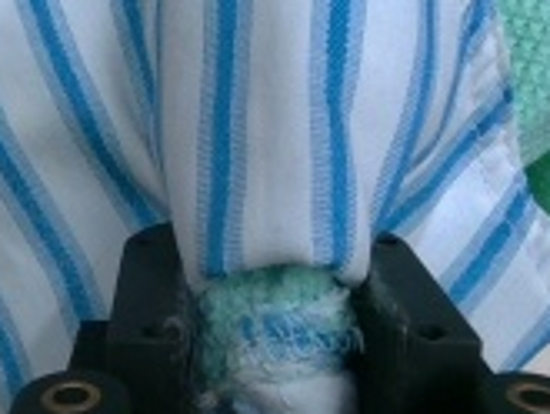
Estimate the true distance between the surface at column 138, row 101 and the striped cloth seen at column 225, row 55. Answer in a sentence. A straight line from the surface at column 138, row 101 to the striped cloth seen at column 225, row 55 would be 1.8 centimetres long.
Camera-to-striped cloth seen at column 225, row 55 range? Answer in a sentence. In camera coordinates, the striped cloth seen at column 225, row 55 has a depth of 8.6 centimetres.
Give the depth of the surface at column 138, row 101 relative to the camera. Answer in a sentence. The camera depth at the surface at column 138, row 101 is 9.8 centimetres.
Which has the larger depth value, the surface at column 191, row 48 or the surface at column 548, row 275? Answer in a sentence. For the surface at column 191, row 48 versus the surface at column 548, row 275, the deeper object is the surface at column 548, row 275.
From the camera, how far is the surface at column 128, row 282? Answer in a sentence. Looking through the camera, the surface at column 128, row 282 is about 8.5 centimetres away.
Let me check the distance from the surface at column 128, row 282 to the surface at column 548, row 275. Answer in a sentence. The actual distance between the surface at column 128, row 282 and the surface at column 548, row 275 is close to 6.2 centimetres.
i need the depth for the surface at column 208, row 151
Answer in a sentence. The surface at column 208, row 151 is at a depth of 8.6 centimetres.
